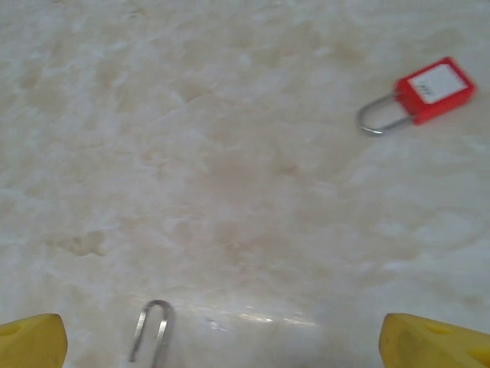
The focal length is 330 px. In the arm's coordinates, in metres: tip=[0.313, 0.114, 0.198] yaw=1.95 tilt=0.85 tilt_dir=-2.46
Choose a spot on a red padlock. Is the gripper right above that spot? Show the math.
Red padlock: at (434, 90)
Spot straight below the gripper: (295, 327)
Offset right in the picture ~ 0.128 m
Offset up in the picture ~ 0.180 m
Picture right, in the arm's axes = (cos(yaw), sin(yaw)) = (cos(1.95), sin(1.95)) = (-0.370, 0.929)
Picture up, in the arm's axes = (-sin(yaw), cos(yaw)) = (-0.929, -0.370)
Move = offset right * picture right + offset up * picture up = 0.128 * (-0.370, 0.929) + 0.180 * (-0.929, -0.370) = (-0.215, 0.052) m
Target = tip + move = (0.313, 0.114) + (-0.215, 0.052) = (0.098, 0.166) m
Distance to move = sqrt((-0.215)**2 + 0.052**2) = 0.221 m
Lined up (within 0.02 m)? 0.221 >= 0.02, so no
